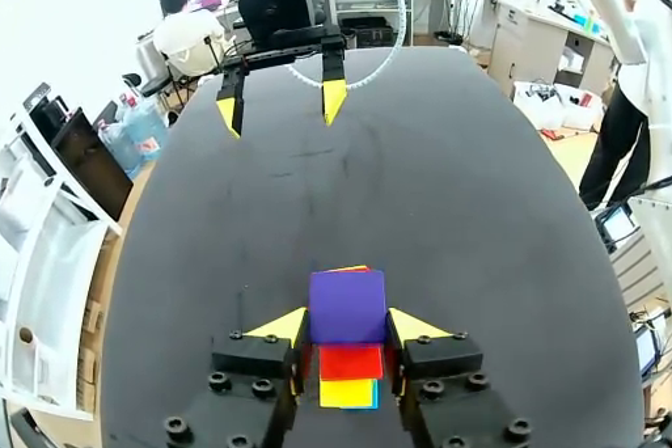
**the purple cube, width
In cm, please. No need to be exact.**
3cm

